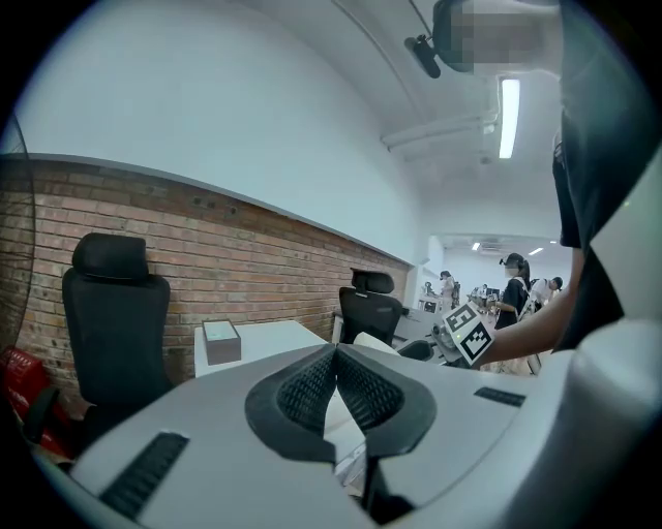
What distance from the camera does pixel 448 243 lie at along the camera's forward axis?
197.43 inches

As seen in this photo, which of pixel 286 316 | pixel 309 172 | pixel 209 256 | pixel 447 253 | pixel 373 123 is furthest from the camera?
pixel 447 253

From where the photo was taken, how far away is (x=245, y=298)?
0.834m

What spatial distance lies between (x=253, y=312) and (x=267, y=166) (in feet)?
2.781

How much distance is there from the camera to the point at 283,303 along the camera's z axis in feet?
3.367

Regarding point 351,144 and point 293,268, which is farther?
point 351,144

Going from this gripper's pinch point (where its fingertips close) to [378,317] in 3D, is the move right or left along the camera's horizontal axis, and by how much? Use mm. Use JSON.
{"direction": "right", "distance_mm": 274}

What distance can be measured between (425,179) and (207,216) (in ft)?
11.676

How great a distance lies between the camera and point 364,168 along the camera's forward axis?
1.389 metres

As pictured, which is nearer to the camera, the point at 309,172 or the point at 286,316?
the point at 309,172

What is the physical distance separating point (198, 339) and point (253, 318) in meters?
0.360

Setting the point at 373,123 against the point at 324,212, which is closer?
the point at 324,212

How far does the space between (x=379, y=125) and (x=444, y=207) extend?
1998mm

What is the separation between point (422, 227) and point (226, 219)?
3226 mm

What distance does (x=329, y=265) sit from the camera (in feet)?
4.341

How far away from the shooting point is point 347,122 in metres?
1.143

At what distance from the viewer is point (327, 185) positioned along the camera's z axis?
106.0 centimetres

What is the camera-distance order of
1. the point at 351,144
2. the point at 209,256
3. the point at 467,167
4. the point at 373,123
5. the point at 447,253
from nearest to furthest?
the point at 209,256 → the point at 351,144 → the point at 373,123 → the point at 467,167 → the point at 447,253

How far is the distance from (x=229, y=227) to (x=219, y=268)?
22.2cm

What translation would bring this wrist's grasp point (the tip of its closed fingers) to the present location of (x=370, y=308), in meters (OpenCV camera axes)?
(0.229, 0.222, 0.900)

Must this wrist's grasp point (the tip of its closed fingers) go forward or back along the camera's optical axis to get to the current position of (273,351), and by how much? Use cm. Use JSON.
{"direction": "forward", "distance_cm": 50.8}

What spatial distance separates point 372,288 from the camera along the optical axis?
3.367 ft

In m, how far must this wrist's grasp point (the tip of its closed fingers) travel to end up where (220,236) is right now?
0.881

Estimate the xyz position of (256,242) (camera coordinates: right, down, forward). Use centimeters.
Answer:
(-46.6, -14.7, 85.7)

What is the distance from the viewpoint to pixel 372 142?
4.858 ft

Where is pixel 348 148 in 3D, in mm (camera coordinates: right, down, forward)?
(113, -1055, 1185)

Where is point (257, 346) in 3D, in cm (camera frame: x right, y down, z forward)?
(-35.8, 36.5, 62.8)
